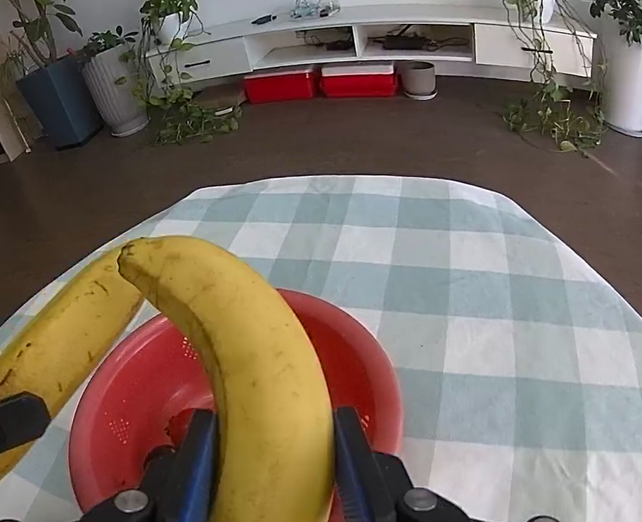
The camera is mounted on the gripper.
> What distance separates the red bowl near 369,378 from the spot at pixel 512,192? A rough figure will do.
approx. 4 feet
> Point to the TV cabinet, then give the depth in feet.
341,41, 6 feet
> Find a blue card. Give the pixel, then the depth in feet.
not in this picture
